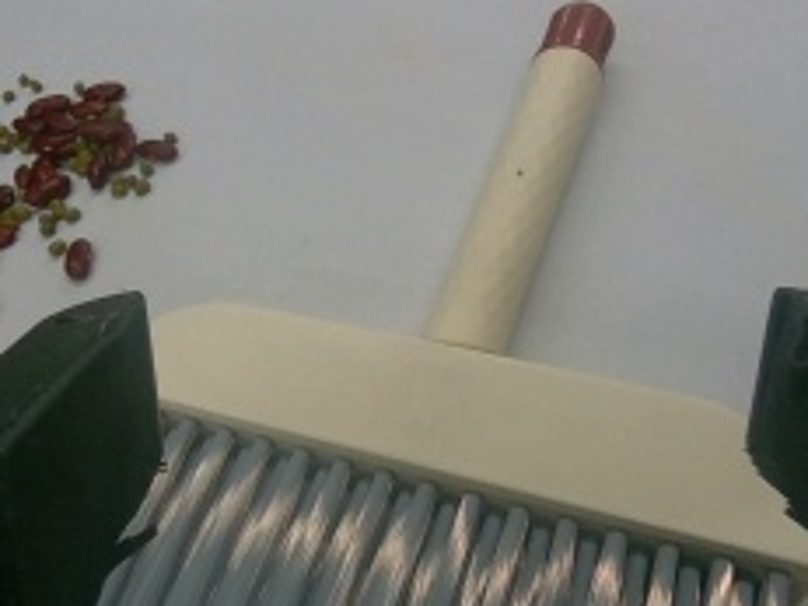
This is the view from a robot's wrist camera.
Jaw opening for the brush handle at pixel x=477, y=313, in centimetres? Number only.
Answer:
2.0
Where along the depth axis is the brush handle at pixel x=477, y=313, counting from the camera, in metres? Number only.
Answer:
0.184
